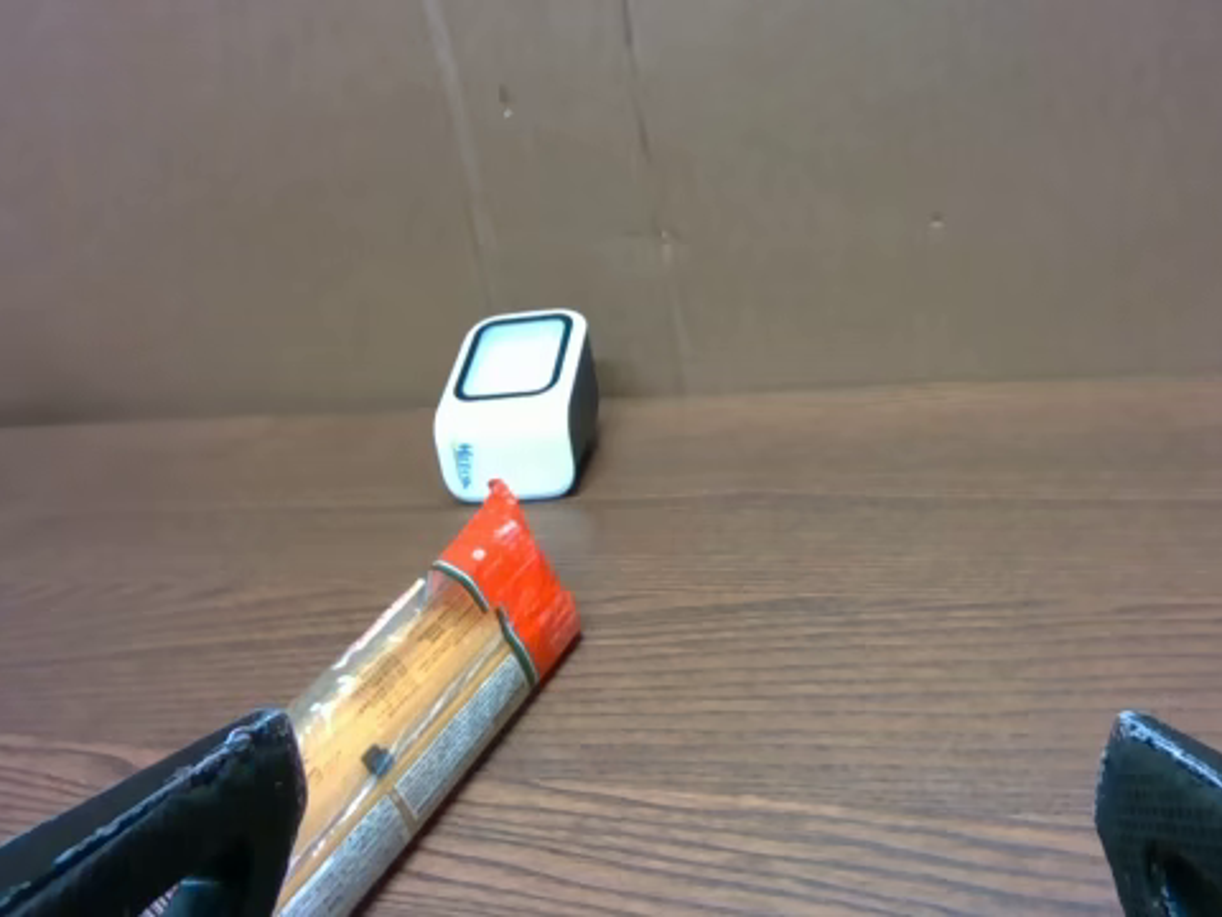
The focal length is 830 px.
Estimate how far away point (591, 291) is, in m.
0.646
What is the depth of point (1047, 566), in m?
0.405
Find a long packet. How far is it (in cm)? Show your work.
Position in the image: (406, 709)
Edges: (342, 658), (469, 763)
Size in the image = √((469 − 342)² + (763 − 658)²) = 165 px
Actual size ≈ 6.3 cm
Distance from the camera = focal length × actual size ÷ size in the image = 830 × 6.3 ÷ 165 = 31.7 cm
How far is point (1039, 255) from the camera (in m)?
0.562
